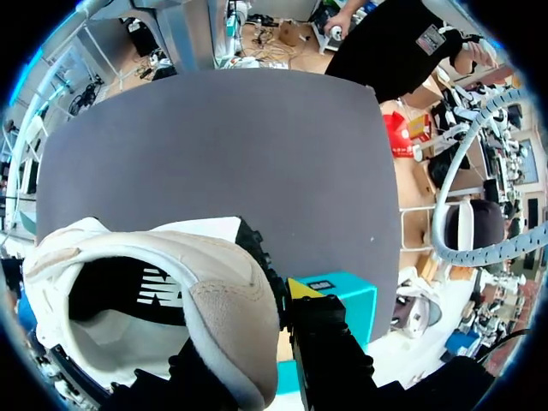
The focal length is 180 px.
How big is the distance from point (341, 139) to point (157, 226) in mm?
564

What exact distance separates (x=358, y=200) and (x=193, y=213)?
1.453 feet

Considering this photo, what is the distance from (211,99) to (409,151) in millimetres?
1594

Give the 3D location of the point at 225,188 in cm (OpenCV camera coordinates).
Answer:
(-11.3, -5.1, 42.7)

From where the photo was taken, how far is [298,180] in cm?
45.5

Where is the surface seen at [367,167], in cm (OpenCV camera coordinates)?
(29.1, -12.9, 49.0)

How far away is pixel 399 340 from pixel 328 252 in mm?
1114

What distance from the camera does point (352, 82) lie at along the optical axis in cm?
51.0

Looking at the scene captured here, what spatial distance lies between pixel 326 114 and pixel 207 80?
38.5cm

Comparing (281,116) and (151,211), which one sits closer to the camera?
(151,211)

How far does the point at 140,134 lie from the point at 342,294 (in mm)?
662

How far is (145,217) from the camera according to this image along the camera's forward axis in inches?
15.45

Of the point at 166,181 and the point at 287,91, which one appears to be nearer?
the point at 166,181

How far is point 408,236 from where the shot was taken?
4.497ft

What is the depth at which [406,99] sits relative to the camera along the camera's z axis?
1.427 m

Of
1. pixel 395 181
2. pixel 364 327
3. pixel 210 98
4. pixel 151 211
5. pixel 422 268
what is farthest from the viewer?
pixel 422 268

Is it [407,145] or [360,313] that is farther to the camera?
[407,145]

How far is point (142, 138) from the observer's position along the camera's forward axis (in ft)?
1.303

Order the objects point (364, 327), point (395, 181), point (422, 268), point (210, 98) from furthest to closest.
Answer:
point (422, 268) > point (395, 181) > point (210, 98) > point (364, 327)

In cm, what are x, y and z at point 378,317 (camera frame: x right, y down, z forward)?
(37.5, 37.8, 47.4)

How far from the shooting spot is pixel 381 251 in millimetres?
482

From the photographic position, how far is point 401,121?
3.676ft

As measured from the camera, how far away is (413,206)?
141.1 centimetres
